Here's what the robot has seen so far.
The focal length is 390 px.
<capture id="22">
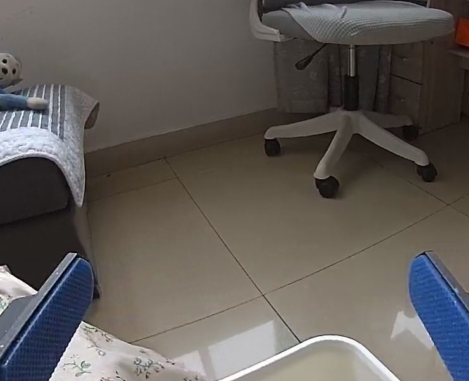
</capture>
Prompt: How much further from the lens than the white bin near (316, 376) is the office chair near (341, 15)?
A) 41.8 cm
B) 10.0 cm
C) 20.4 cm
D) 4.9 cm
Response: A)

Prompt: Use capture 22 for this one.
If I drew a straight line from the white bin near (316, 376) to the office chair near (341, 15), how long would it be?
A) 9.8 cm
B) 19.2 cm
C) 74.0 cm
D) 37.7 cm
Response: C)

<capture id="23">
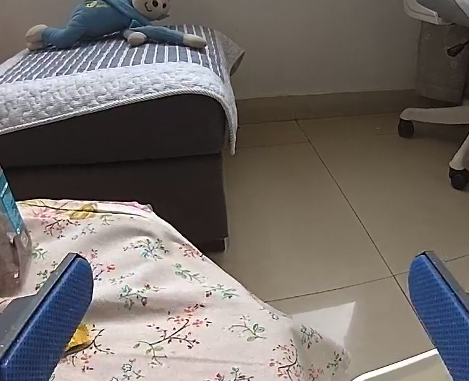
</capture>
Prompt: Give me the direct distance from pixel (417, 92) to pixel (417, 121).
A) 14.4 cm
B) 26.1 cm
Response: A)

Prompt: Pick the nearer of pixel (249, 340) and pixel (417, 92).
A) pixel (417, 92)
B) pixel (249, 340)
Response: B)

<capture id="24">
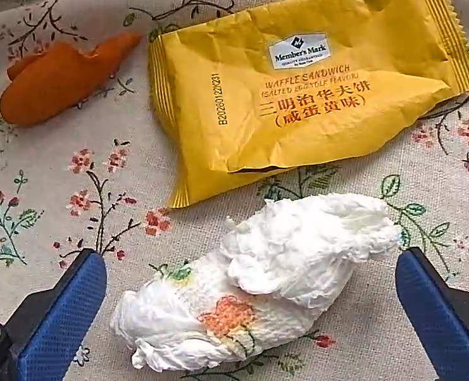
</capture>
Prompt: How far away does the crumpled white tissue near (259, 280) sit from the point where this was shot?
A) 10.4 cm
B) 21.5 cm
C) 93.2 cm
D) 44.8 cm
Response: A)

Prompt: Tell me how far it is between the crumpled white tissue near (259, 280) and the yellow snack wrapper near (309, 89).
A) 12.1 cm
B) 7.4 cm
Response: B)

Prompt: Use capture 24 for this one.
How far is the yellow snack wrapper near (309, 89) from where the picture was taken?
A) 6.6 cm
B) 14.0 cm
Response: B)

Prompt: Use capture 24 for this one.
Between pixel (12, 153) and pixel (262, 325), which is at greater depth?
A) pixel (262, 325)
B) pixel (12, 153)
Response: B)

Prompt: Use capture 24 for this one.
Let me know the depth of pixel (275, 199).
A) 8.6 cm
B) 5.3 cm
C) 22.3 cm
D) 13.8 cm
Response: D)

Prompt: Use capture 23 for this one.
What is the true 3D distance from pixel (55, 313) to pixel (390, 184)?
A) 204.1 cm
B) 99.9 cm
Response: B)

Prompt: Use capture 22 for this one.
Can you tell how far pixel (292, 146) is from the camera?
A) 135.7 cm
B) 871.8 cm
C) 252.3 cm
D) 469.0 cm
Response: A)

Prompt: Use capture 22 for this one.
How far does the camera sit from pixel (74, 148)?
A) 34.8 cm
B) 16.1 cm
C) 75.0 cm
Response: C)

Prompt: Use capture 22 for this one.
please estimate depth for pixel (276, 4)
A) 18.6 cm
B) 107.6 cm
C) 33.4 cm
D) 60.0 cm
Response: B)

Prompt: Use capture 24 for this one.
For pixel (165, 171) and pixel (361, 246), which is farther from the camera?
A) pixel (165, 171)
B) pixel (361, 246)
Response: A)

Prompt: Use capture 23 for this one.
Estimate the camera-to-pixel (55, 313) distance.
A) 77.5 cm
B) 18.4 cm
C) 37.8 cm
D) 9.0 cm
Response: D)

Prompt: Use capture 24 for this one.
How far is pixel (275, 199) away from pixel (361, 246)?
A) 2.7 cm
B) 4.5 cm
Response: B)

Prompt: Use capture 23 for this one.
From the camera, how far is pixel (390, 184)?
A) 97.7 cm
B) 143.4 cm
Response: A)

